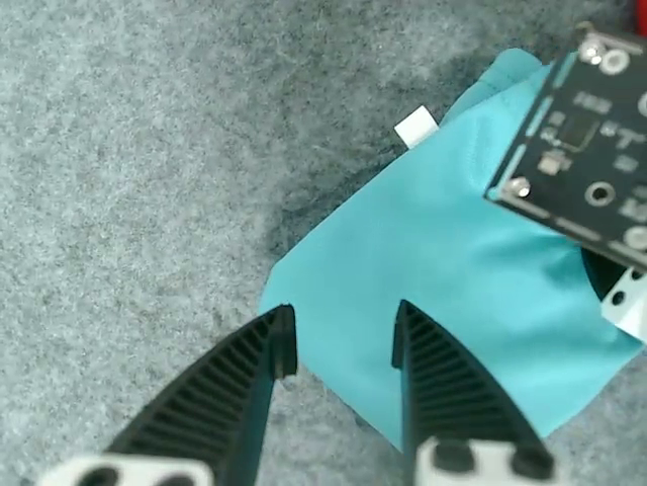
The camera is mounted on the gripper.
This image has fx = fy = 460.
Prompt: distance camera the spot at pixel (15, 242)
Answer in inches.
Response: 8.7 inches

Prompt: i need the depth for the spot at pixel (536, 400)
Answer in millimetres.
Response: 184 millimetres

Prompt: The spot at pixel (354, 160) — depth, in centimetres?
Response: 20.5 centimetres

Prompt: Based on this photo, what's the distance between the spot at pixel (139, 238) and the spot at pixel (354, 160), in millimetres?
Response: 108 millimetres

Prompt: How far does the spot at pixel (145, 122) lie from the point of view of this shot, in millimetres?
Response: 207 millimetres

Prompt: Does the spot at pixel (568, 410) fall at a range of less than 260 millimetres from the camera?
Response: Yes

